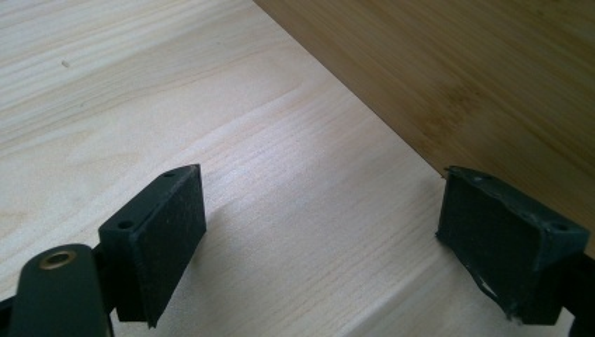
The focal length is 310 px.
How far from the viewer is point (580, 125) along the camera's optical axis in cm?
9.6

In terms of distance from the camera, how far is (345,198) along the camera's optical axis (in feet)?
0.49

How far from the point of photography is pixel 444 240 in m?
0.11

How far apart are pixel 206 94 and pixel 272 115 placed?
1.61 inches

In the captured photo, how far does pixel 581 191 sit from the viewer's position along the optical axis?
10.6 cm

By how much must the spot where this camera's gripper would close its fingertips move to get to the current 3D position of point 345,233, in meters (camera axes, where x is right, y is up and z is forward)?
(0.013, -0.023, 0.028)

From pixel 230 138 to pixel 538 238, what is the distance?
133 mm

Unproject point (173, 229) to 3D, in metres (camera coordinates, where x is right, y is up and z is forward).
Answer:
(-0.034, -0.017, 0.083)

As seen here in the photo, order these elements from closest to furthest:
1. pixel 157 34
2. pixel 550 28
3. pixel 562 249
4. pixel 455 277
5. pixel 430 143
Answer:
pixel 562 249 → pixel 550 28 → pixel 455 277 → pixel 430 143 → pixel 157 34

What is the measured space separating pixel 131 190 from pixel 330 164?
3.89 inches

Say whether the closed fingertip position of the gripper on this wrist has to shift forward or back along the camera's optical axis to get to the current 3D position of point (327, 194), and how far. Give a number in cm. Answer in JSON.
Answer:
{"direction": "forward", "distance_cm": 3.5}

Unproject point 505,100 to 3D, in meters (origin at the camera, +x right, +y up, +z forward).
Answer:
(0.076, 0.025, 0.110)

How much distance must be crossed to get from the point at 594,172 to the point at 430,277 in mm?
65

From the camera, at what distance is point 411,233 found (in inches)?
5.28

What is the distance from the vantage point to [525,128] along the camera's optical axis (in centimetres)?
10.9

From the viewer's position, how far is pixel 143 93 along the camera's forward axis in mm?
174

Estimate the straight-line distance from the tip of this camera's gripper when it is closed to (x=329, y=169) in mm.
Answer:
42

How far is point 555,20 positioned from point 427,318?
0.373 feet

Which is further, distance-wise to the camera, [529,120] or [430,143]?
[430,143]

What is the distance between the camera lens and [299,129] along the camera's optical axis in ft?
0.54

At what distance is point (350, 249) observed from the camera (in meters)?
0.14

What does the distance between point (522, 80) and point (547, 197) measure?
48mm

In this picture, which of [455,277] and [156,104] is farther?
[156,104]

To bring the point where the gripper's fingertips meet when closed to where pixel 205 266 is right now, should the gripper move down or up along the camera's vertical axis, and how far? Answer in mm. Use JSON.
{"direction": "down", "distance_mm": 30}

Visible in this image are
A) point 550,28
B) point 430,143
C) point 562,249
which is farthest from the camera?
point 430,143

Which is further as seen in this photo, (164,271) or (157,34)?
(157,34)

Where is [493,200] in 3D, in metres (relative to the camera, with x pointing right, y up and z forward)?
(0.053, -0.008, 0.082)
